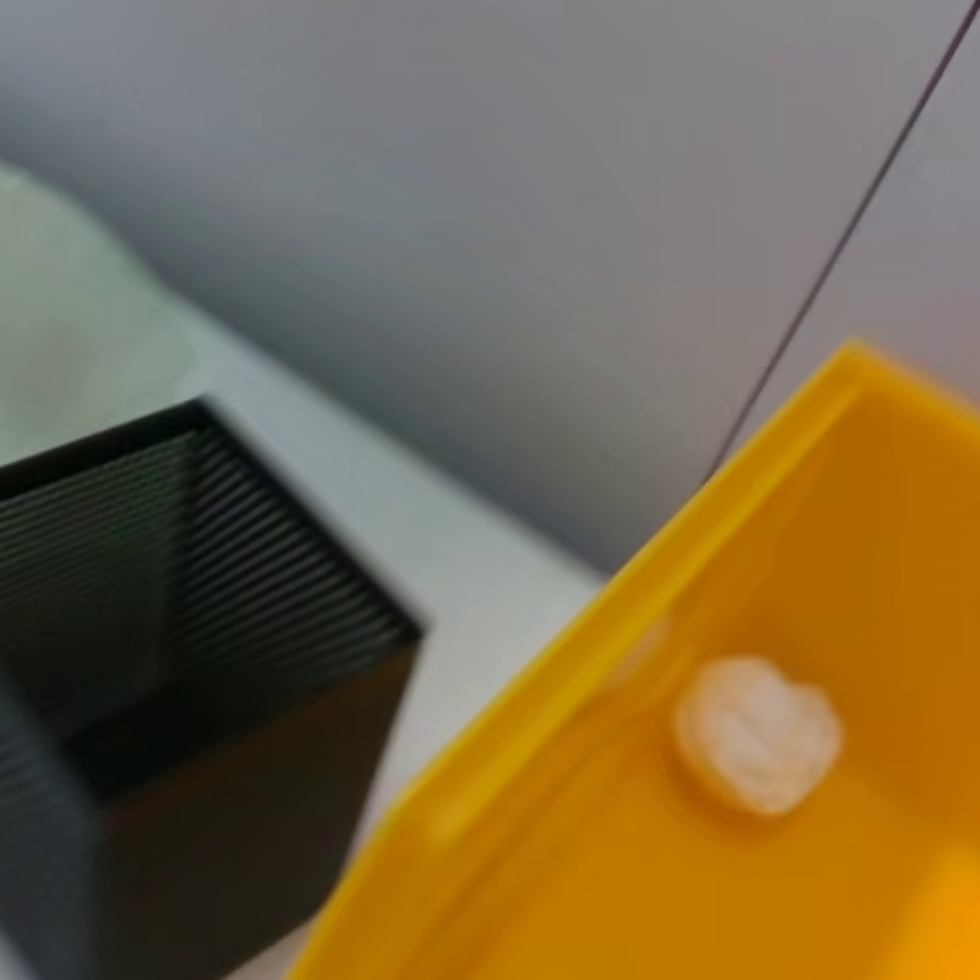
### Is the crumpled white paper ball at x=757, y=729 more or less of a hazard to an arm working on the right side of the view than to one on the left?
More.

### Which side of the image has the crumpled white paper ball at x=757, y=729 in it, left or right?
Right.

